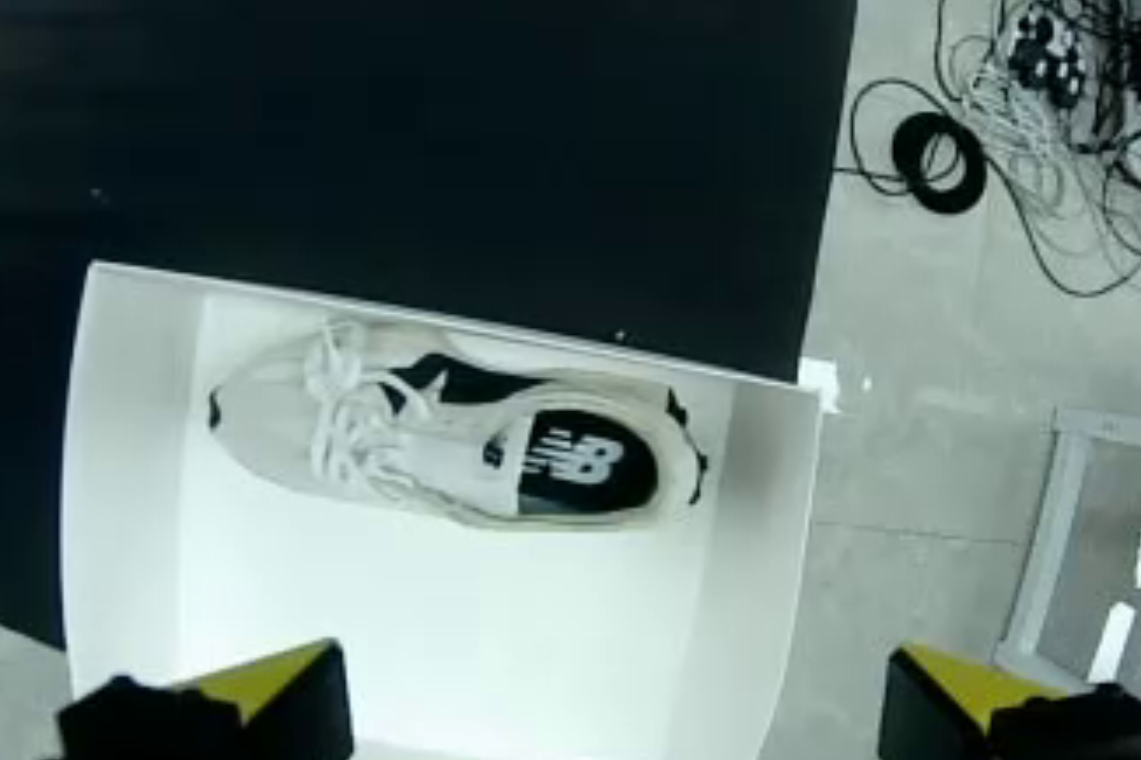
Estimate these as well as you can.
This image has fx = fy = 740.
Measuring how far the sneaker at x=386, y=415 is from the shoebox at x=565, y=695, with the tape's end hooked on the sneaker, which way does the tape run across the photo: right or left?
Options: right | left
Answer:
right
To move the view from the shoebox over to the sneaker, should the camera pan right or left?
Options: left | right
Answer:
left
